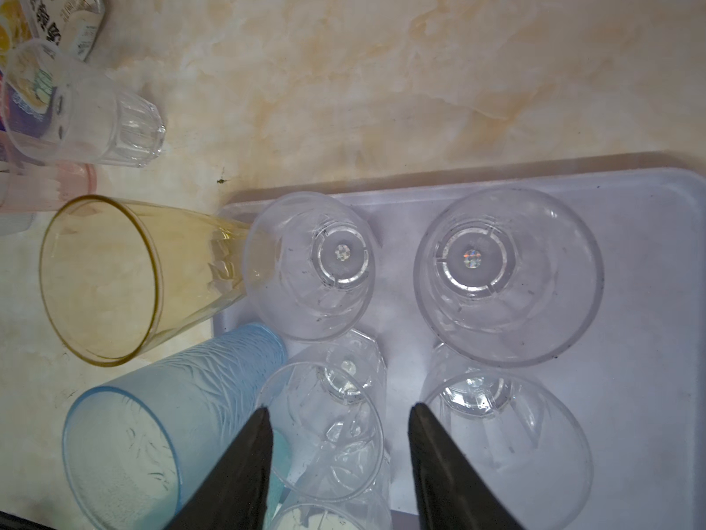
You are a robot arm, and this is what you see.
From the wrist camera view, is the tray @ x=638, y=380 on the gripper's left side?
No.

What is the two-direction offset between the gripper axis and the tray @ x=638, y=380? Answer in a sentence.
The alignment correction needed for the tray @ x=638, y=380 in gripper coordinates is 20.9 cm right and 7.9 cm down.

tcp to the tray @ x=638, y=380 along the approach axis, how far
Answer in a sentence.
The forward offset of the tray @ x=638, y=380 from the gripper's fingertips along the approach axis is 8.2 cm.

